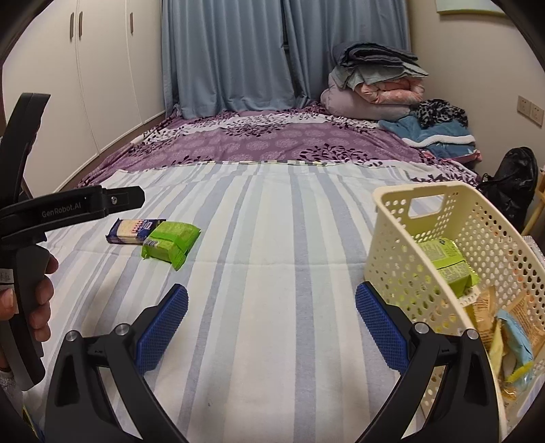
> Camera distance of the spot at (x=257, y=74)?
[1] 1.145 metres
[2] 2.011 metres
[1] 1.145 metres
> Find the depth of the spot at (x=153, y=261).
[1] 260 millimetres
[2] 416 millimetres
[1] 260 millimetres
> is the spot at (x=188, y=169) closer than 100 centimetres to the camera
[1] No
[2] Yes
[2] Yes
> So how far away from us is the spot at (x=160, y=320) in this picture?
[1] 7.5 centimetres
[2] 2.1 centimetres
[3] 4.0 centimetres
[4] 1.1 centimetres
[1] 7.5 centimetres
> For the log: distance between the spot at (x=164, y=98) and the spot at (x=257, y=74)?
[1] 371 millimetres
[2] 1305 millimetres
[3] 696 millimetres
[3] 696 millimetres
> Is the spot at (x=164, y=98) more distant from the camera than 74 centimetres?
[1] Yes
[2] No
[1] Yes
